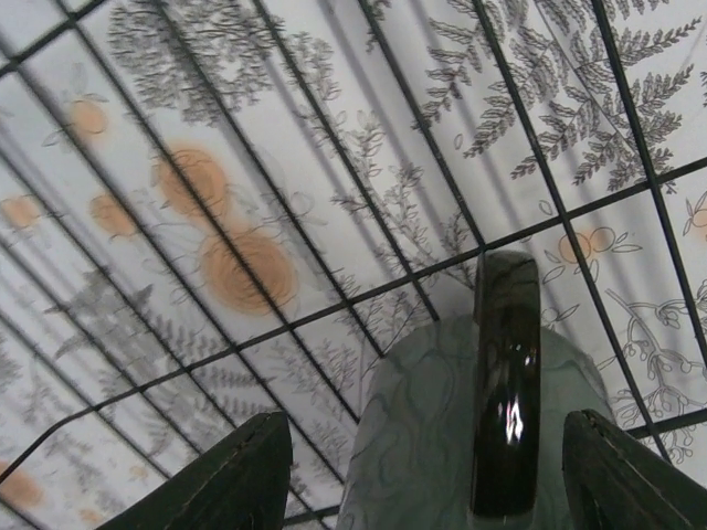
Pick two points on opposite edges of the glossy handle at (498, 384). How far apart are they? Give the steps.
Actual size: about 1.3 cm
Opposite edges: (476, 384), (539, 386)
Apparent size = sqrt((539 - 476)^2 + (386 - 384)^2) = 63 px
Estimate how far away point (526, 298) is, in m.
0.111
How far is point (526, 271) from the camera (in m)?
0.120
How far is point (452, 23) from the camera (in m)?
0.145
